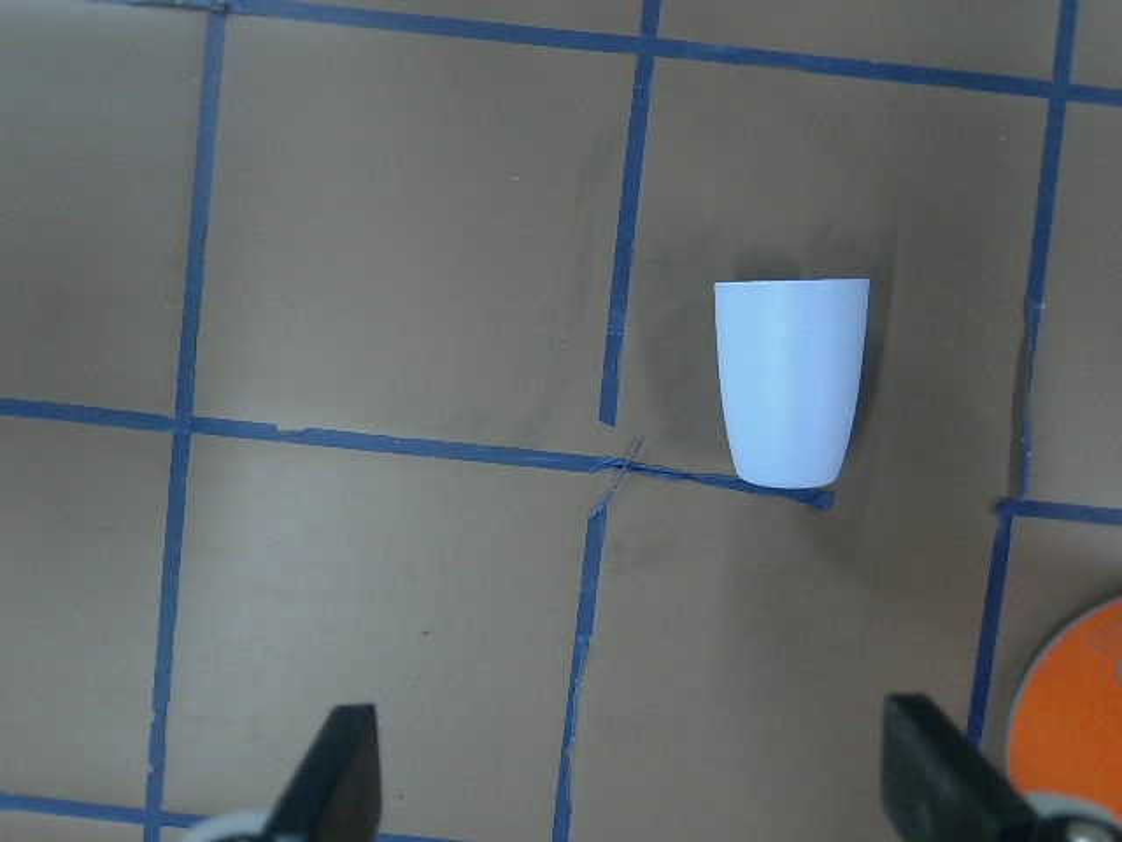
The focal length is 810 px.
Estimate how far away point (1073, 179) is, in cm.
46.0
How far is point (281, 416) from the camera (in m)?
0.47
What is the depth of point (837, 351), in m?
0.40
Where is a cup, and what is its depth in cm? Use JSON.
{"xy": [789, 334], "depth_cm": 39.9}
